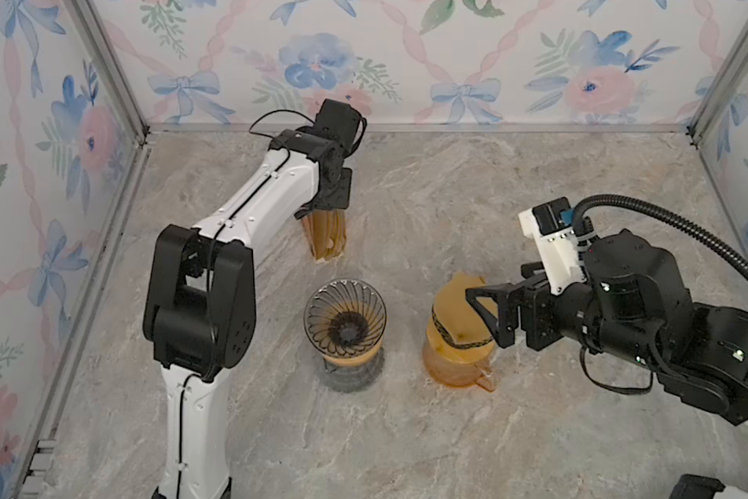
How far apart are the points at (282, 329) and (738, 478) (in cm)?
69.4
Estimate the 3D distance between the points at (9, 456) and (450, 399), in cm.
65.0
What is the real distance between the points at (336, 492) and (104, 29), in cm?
89.2
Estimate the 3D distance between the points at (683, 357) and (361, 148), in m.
0.823
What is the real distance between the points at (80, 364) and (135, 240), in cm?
22.9
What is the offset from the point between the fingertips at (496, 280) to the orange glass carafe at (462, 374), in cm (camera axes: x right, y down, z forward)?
-1.3, 17.7, 20.9
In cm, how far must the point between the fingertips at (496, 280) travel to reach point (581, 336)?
13.9
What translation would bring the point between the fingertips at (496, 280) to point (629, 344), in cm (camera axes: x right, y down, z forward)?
8.8, 3.3, -16.4
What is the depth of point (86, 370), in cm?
91.0
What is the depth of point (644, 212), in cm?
46.9
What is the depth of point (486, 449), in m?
0.837
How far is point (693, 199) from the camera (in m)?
1.133
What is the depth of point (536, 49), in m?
1.141
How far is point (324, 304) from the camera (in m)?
0.809
